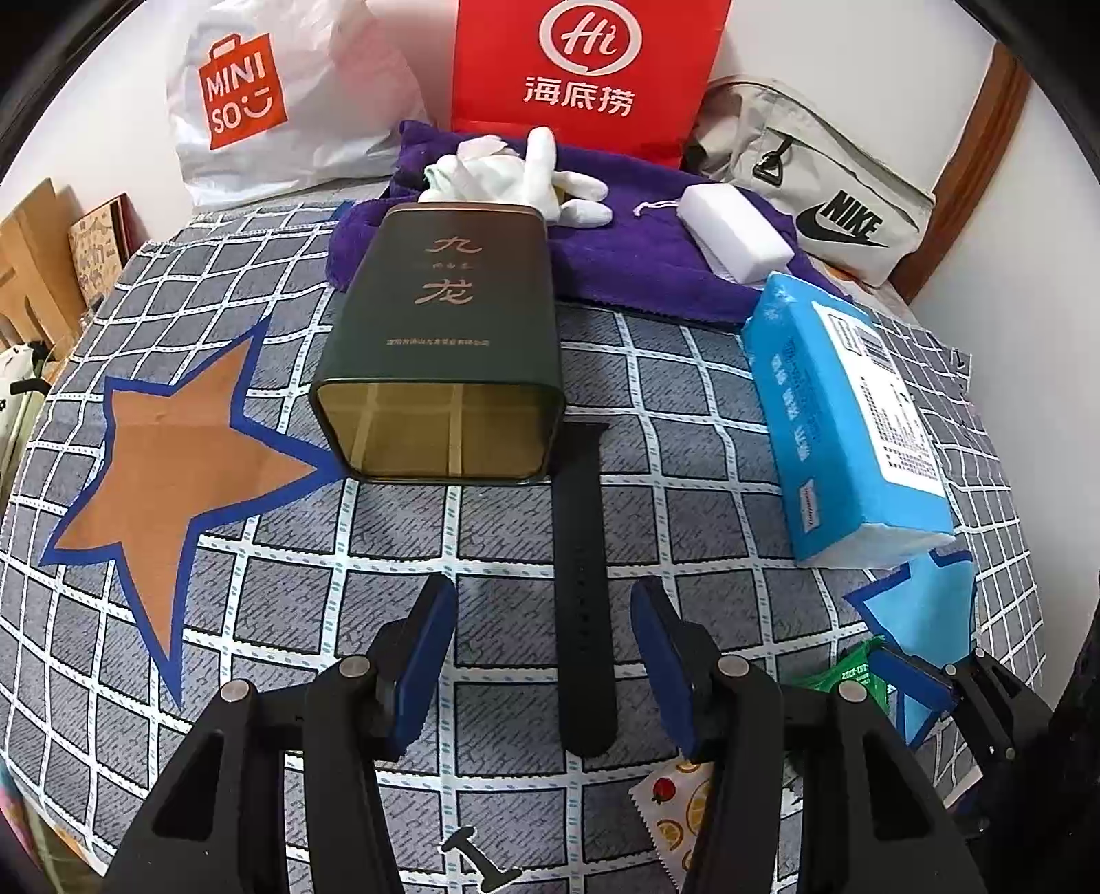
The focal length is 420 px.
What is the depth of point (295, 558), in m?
0.14
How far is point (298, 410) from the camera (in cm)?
16.7
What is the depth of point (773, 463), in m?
0.20
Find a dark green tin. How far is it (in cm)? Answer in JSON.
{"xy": [447, 351], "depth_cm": 11.7}
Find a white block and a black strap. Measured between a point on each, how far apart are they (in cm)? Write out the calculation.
White block: at (735, 230), depth ≈ 22.9 cm
Black strap: at (583, 585), depth ≈ 15.3 cm
Gap in the image plane ≈ 23.8 cm
Depth gap = 22.9 - 15.3 = 7.6 cm
Distance = √(gap in the image plane² + depth gap²) = √(23.8² + 7.6²) = 25.0 cm
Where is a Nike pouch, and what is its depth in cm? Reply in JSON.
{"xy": [825, 200], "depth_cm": 29.4}
